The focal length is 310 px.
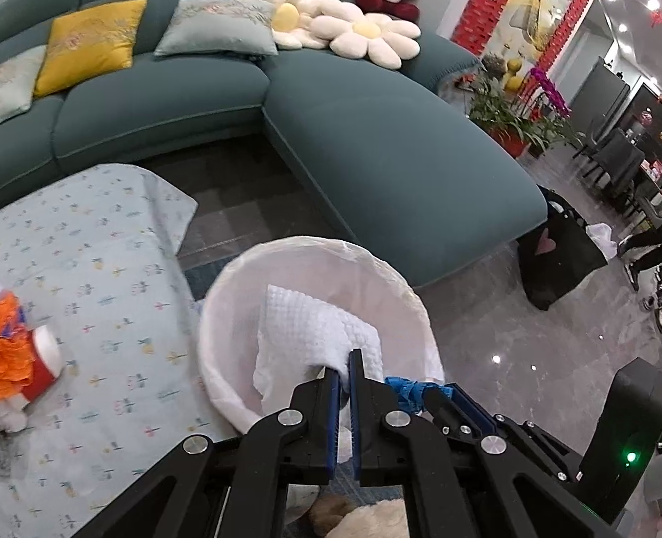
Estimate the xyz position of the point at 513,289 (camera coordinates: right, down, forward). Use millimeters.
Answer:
(776, 85, 1144)

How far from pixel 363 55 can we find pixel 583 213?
102.02 inches

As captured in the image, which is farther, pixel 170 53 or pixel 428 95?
pixel 428 95

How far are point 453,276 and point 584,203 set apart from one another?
2.715 m

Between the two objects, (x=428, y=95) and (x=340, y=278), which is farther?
(x=428, y=95)

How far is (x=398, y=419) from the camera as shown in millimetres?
75

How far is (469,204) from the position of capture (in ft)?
2.188

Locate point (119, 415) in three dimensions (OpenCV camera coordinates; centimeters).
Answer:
(-21.0, 14.0, 22.4)

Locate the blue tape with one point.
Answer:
[405,387]

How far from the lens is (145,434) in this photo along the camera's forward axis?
0.731ft

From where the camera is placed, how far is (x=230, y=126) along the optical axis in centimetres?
89.5

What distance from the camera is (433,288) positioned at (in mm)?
1016

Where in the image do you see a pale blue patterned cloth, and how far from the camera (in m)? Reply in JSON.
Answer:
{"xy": [93, 263], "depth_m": 0.305}

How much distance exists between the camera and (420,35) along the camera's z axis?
3.784 ft

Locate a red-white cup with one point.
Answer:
(44, 362)

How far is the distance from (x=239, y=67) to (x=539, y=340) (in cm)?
151.5

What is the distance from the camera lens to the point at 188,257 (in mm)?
856

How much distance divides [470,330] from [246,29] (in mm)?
1310

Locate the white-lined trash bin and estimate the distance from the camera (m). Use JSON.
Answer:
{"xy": [228, 278], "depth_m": 0.313}

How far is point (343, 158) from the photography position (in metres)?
0.659

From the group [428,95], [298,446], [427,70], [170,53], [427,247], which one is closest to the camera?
[298,446]

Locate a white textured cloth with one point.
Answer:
(311, 332)

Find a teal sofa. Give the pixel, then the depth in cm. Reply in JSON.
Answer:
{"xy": [368, 143], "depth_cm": 67.8}
